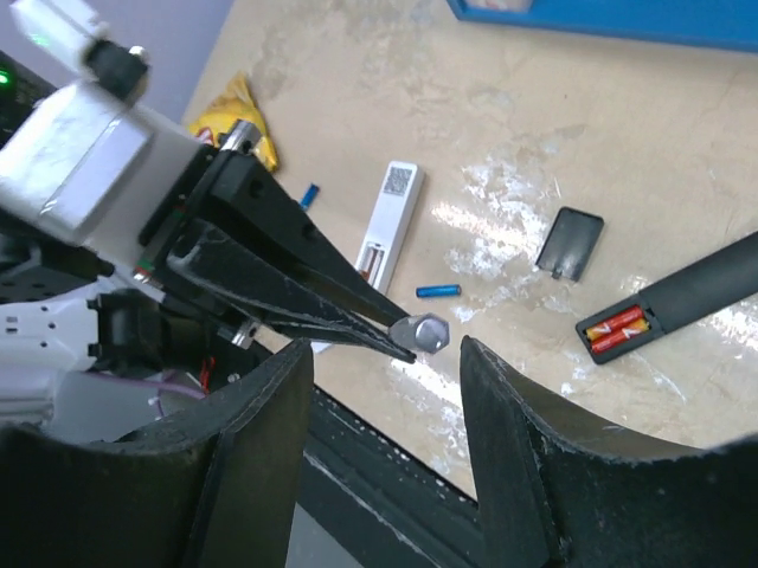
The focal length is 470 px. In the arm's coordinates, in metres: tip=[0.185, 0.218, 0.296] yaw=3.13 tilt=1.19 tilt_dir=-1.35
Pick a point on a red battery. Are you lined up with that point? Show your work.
Red battery: at (633, 314)
Going straight down, the gripper lands at: (555, 387)
Offset right in the image ≈ 0.064 m
Offset up in the image ≈ 0.053 m
Image right, in the arm's axes = (cos(yaw), sin(yaw)) = (cos(3.13), sin(3.13)) = (-1.000, 0.012)
Image up, in the arm's axes = (-sin(yaw), cos(yaw)) = (-0.012, -1.000)
Move = offset right * image right + offset up * image up = 0.064 * (-1.000, 0.012) + 0.053 * (-0.012, -1.000) = (-0.065, -0.052) m
New position = tip + move = (0.185, 0.218) + (-0.065, -0.052) = (0.120, 0.166) m
Distance to move = sqrt((-0.065)^2 + (-0.052)^2) = 0.083 m
Lined up (within 0.02 m)? 0.083 >= 0.02, so no
